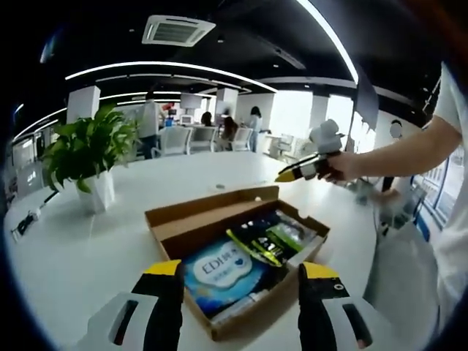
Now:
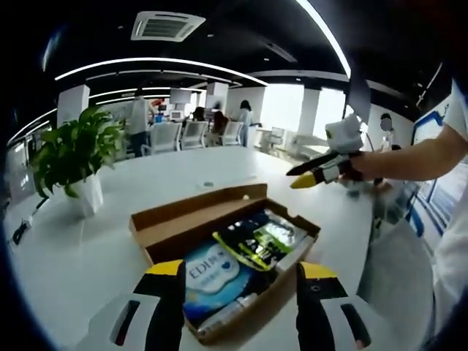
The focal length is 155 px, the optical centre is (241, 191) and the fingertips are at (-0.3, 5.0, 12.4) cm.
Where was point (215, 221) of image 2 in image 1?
[229, 219]
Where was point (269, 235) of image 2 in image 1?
[281, 234]
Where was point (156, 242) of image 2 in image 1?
[171, 236]
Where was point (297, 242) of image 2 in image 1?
[307, 241]
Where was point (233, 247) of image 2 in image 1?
[246, 243]
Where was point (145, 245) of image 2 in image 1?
[160, 239]
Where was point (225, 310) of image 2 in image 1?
[237, 305]
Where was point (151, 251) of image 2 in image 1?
[167, 244]
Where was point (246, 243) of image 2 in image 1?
[258, 240]
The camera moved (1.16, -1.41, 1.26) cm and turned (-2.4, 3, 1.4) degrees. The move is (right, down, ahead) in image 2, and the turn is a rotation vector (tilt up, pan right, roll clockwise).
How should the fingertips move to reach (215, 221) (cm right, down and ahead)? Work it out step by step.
Same point in image 1: (229, 219)
Lens distortion: small
Without the rotation = (229, 219) rotated by (2.4, -3, -1.4) degrees = (222, 213)
Disparity in y = 213 - 221 = -8 px, too small to triangulate
Depth ≈ 27.9 cm
Right of the camera = (x - centre x) * depth / focal length = (215 - 241) * 27.9 / 155 = -4.7 cm
Down from the camera = (y - centre y) * depth / focal length = (221 - 191) * 27.9 / 155 = 5.4 cm
Offset = (right, down, depth) - fingertips = (-4.7, 5.4, 27.9) - (-0.3, 5.0, 12.4) = (-4.4, 0.4, 15.5) cm
Between the fingers? no
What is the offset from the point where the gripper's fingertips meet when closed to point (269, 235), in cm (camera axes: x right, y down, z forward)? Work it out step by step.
Same point in image 1: (281, 234)
Lens distortion: small
Without the rotation = (281, 234) rotated by (2.4, -3, -1.4) degrees = (273, 226)
Disparity in y = 226 - 235 = -9 px, too small to triangulate
Depth ≈ 28.7 cm
Right of the camera ≈ 5.4 cm
Down from the camera ≈ 8.5 cm
Offset = (right, down, depth) - fingertips = (5.4, 8.5, 28.7) - (-0.3, 5.0, 12.4) = (5.7, 3.5, 16.3) cm
Between the fingers? no
